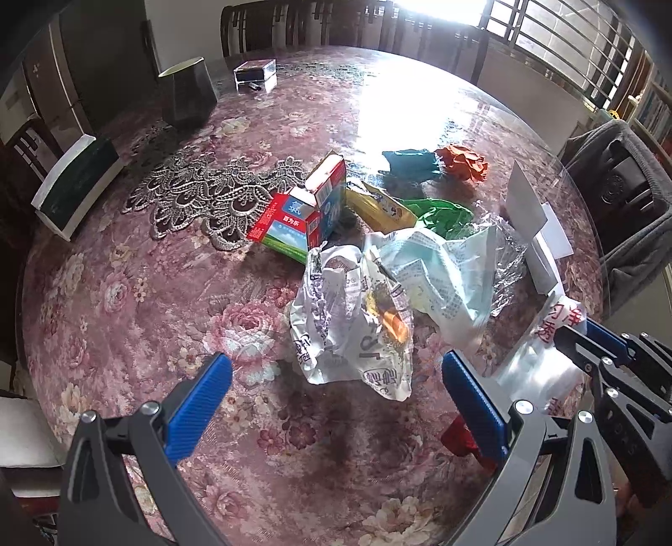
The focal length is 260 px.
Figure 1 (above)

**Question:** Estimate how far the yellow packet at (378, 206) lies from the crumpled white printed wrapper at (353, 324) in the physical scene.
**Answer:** 4.4 inches

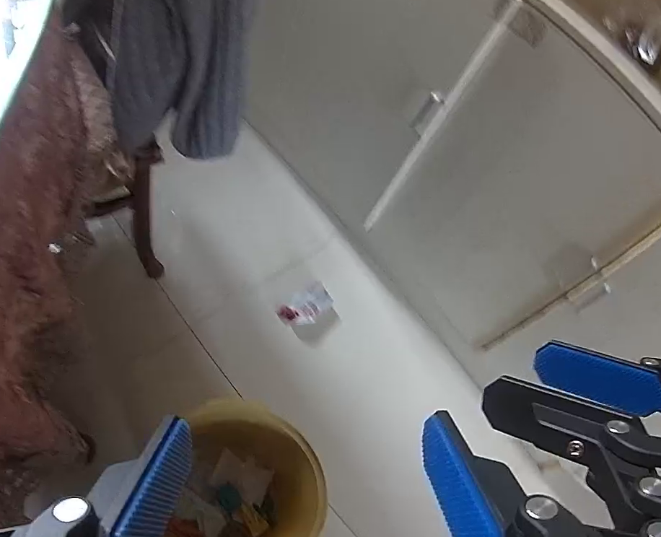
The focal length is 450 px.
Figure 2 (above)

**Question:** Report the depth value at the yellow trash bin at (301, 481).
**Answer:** 26.1 inches

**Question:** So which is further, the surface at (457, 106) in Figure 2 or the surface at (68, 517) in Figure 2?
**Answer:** The surface at (457, 106) in Figure 2

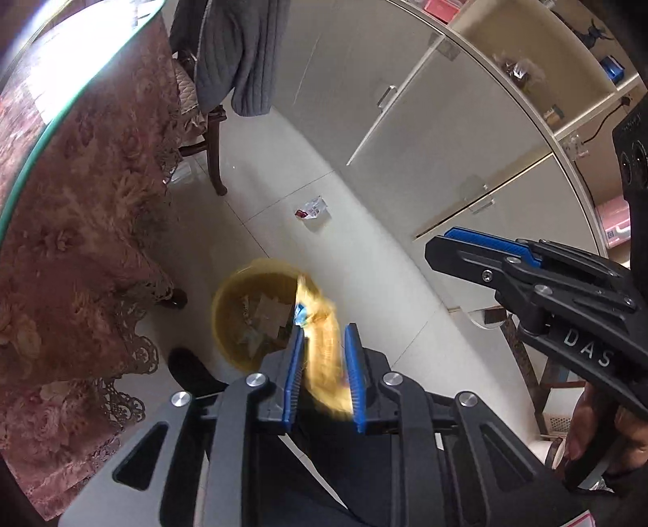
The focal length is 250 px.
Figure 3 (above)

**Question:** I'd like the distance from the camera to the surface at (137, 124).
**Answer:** 6.6 inches

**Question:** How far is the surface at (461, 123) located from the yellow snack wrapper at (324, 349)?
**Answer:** 28.2 inches

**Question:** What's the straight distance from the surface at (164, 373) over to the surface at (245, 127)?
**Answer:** 42.5 inches

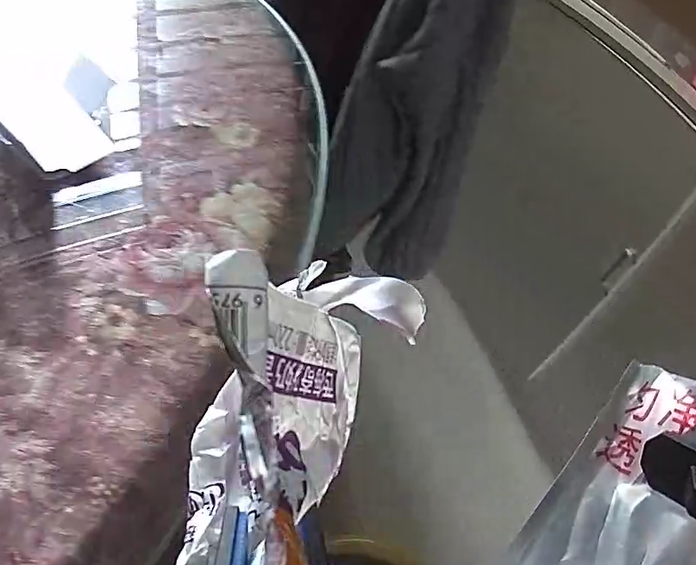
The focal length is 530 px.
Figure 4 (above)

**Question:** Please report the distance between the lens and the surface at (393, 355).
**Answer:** 47.6 inches

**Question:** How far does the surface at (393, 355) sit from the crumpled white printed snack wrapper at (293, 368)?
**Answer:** 44.4 inches

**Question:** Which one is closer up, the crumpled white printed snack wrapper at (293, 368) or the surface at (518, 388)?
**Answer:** The crumpled white printed snack wrapper at (293, 368)

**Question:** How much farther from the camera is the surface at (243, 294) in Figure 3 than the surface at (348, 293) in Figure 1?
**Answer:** 21.9 inches

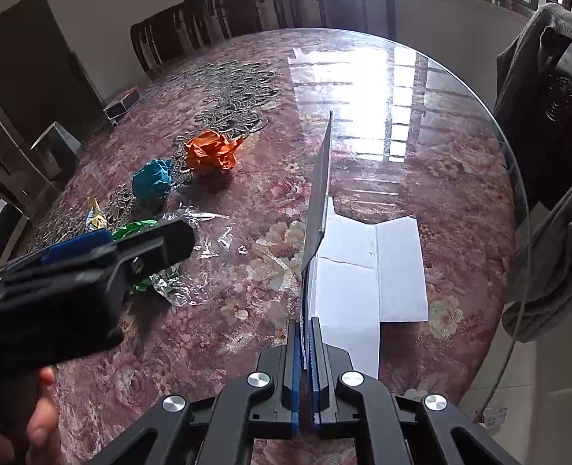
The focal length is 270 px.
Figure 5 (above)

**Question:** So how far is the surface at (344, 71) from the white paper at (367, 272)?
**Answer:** 14.3 inches

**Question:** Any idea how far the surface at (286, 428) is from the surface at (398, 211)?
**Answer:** 7.3 inches

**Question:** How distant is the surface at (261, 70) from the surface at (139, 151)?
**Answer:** 10.2 inches

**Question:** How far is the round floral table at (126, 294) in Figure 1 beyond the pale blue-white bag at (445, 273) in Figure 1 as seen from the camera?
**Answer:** 1.9 inches

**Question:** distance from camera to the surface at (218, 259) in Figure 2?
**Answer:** 41.2 inches

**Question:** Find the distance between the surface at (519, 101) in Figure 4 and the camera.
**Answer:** 38.6 inches

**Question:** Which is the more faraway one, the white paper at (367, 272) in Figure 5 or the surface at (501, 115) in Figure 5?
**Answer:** The surface at (501, 115) in Figure 5

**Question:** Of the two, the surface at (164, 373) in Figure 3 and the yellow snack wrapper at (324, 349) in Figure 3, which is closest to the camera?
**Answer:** The yellow snack wrapper at (324, 349) in Figure 3

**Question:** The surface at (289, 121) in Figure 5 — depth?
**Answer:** 12.1 inches

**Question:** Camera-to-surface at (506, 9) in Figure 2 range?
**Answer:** 23.0 inches

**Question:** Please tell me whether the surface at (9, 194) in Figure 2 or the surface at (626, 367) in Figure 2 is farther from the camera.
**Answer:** The surface at (9, 194) in Figure 2

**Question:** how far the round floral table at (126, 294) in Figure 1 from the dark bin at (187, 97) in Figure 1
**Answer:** 11.4 inches

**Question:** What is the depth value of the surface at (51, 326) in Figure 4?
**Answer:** 9.0 inches

